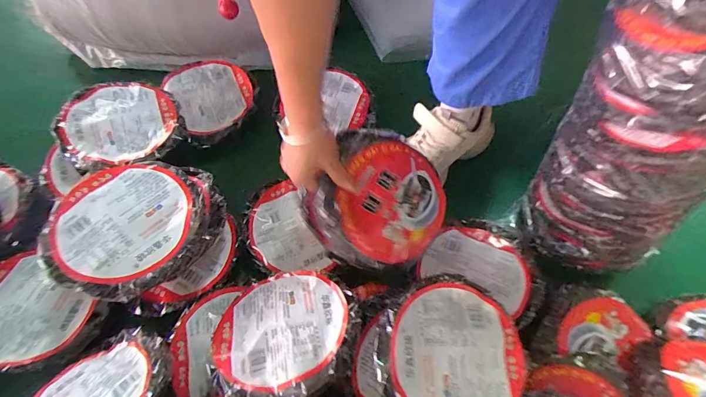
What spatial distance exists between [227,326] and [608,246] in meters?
0.494

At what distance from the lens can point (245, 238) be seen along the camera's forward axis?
22.42 inches

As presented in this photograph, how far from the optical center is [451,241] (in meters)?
0.577

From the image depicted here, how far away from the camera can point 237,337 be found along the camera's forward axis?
44.8 centimetres

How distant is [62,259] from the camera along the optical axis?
1.462ft

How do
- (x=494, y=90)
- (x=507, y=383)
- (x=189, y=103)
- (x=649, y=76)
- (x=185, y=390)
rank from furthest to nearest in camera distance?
(x=189, y=103), (x=494, y=90), (x=185, y=390), (x=507, y=383), (x=649, y=76)

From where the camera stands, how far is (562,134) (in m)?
0.500

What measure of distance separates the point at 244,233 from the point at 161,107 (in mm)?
248

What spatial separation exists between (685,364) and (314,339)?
0.433m

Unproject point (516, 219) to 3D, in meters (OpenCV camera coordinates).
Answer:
(0.265, 0.035, 0.637)

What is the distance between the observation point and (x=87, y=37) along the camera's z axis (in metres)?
0.701

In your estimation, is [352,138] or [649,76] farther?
[352,138]

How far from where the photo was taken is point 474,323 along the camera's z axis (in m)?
0.440

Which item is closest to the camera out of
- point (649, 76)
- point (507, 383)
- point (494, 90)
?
point (649, 76)

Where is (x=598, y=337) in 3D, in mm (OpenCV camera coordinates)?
(320, 181, 512)

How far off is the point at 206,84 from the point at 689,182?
688mm

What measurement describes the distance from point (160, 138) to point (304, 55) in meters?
0.350

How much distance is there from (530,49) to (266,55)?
0.504 meters

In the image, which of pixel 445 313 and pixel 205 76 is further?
pixel 205 76

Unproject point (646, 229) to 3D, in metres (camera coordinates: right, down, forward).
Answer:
(0.358, 0.038, 0.479)

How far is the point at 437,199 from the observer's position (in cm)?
49.8

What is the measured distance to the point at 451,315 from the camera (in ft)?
1.433

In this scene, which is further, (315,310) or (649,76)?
(315,310)
